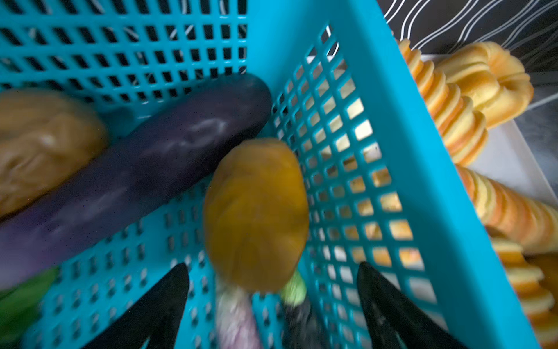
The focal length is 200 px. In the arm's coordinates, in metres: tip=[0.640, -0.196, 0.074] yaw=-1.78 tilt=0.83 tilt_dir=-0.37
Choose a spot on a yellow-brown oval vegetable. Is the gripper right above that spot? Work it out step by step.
Yellow-brown oval vegetable: pixel (256, 211)
Going straight down, the gripper lands at: (271, 274)
Offset right in the image ≈ -0.009 m
Offset up in the image ≈ 0.029 m
Image right, in the arm's axes = (cos(yaw), sin(yaw)) = (cos(-1.78), sin(-1.78)) = (-0.208, -0.978)
Image up, in the arm's axes = (-sin(yaw), cos(yaw)) = (0.978, -0.208)
Move = offset right * image right + offset up * image up = -0.009 * (-0.208, -0.978) + 0.029 * (0.978, -0.208) = (0.030, 0.003) m
New position = tip + move = (0.640, -0.196) + (0.030, 0.003) = (0.670, -0.193) m
Length of the move = sqrt(0.030^2 + 0.003^2) = 0.030 m
Lined up (within 0.02 m)? 0.030 >= 0.02, so no
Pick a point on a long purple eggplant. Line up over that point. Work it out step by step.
Long purple eggplant: pixel (151, 163)
Going straight down, the gripper lands at: (271, 274)
Offset right in the image ≈ -0.066 m
Offset up in the image ≈ 0.052 m
Image right, in the arm's axes = (cos(yaw), sin(yaw)) = (cos(-1.78), sin(-1.78)) = (-0.208, -0.978)
Image up, in the arm's axes = (-sin(yaw), cos(yaw)) = (0.978, -0.208)
Move = offset right * image right + offset up * image up = -0.066 * (-0.208, -0.978) + 0.052 * (0.978, -0.208) = (0.065, 0.054) m
New position = tip + move = (0.640, -0.196) + (0.065, 0.054) = (0.705, -0.142) m
Length of the move = sqrt(0.065^2 + 0.054^2) = 0.085 m
Lined up already (within 0.02 m)? 0.085 >= 0.02, so no
